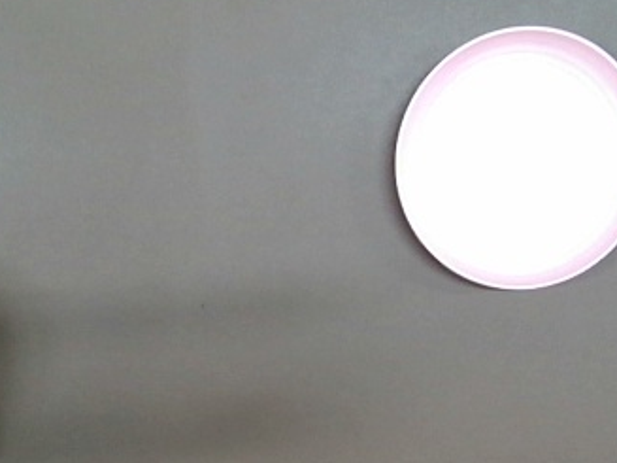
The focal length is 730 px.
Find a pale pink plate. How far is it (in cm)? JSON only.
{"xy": [523, 155], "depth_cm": 57.5}
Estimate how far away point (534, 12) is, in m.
0.557
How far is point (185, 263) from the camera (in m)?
0.604
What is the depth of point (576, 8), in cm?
55.6
